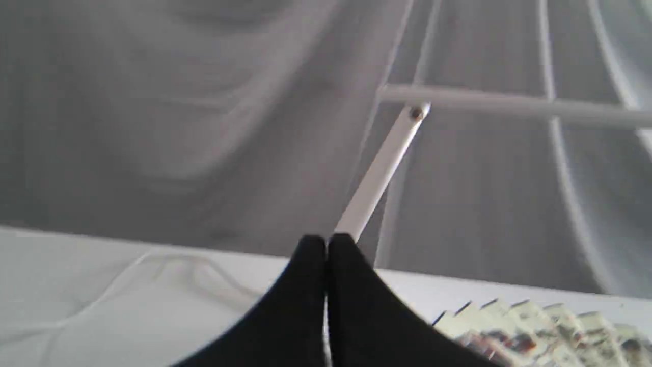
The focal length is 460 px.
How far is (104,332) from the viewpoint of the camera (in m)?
0.547

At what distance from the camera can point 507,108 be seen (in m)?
0.473

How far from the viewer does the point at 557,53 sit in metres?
1.341

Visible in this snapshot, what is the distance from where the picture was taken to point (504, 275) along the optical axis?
1544mm

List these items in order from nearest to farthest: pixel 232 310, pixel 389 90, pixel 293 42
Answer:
pixel 389 90 < pixel 232 310 < pixel 293 42

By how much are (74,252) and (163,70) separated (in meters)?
0.850

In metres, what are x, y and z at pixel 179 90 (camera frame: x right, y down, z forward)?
(-0.439, -0.205, 1.430)

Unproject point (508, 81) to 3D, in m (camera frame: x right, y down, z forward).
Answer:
(0.558, -0.223, 1.375)

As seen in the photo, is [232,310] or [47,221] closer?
[232,310]

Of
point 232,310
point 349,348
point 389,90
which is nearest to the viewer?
point 349,348

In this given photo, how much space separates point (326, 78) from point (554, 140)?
72.7 centimetres

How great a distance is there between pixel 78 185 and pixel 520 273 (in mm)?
1485

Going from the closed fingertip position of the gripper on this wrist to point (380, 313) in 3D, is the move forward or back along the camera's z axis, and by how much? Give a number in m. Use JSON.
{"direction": "back", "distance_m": 0.045}

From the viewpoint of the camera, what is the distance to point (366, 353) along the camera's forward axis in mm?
63

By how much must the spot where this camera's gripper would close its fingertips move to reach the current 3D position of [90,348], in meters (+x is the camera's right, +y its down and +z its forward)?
(-0.262, 0.187, 0.401)

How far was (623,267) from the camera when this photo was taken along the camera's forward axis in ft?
5.257

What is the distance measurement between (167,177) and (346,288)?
1.503 meters

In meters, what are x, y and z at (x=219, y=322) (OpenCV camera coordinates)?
(-0.130, 0.213, 0.593)

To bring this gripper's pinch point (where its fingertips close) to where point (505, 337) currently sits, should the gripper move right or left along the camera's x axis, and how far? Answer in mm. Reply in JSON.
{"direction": "right", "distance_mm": 262}

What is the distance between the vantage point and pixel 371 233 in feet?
5.088

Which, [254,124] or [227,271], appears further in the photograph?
[254,124]

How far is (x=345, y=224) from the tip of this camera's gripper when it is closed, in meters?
0.438

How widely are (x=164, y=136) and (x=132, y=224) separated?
325 millimetres

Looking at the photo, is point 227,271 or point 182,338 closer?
point 182,338

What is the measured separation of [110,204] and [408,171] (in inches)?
38.71

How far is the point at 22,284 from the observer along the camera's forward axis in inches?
23.43

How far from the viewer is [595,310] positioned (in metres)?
0.759
